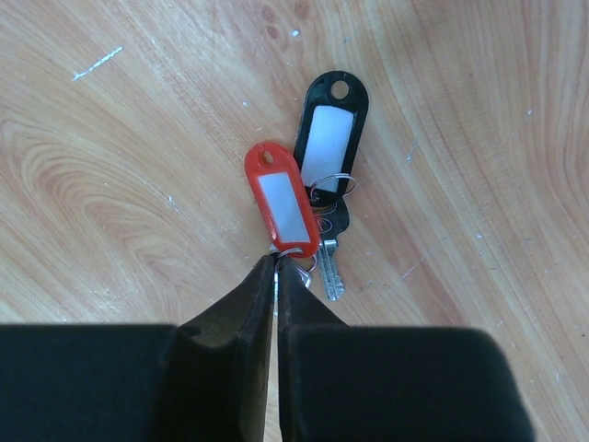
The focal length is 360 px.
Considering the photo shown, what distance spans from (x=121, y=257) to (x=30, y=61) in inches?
3.18

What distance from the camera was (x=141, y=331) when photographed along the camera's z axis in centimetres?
3.3

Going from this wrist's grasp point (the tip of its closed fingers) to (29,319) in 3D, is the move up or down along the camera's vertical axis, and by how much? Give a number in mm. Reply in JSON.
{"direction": "down", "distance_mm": 30}

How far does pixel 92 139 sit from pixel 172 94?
3.7 centimetres

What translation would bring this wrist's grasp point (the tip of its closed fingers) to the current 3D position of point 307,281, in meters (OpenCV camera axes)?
(0.013, 0.008, 0.006)

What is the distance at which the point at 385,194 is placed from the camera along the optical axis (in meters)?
0.139

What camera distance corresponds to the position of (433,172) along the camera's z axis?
0.135 meters

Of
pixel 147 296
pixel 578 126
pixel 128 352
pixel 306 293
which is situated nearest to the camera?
pixel 128 352

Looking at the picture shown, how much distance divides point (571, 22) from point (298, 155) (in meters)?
0.096

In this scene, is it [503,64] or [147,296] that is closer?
[503,64]

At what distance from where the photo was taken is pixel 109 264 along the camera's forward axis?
15.9 cm

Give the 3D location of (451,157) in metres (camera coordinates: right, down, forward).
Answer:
(0.059, -0.022, 0.132)

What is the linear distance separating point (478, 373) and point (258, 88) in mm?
114

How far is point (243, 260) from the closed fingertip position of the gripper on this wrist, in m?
0.015

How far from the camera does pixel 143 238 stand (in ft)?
0.500

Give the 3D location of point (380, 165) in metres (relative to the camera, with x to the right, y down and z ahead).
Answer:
(0.033, -0.020, 0.134)

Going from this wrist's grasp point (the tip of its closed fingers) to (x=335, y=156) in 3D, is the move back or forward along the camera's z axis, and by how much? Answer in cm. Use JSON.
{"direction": "back", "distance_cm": 1.9}

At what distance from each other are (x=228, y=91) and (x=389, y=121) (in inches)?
2.28

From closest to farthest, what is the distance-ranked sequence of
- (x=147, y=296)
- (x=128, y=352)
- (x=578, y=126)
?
(x=128, y=352) < (x=578, y=126) < (x=147, y=296)

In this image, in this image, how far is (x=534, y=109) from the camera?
124 millimetres

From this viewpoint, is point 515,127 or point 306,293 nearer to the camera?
point 306,293

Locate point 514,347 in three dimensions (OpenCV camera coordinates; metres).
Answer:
(0.106, 0.062, 0.169)

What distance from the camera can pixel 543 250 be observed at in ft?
0.481

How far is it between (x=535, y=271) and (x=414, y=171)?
0.072 meters

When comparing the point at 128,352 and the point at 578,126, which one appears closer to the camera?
the point at 128,352

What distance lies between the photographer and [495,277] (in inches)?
6.03

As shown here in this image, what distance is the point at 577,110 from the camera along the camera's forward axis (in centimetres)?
12.3
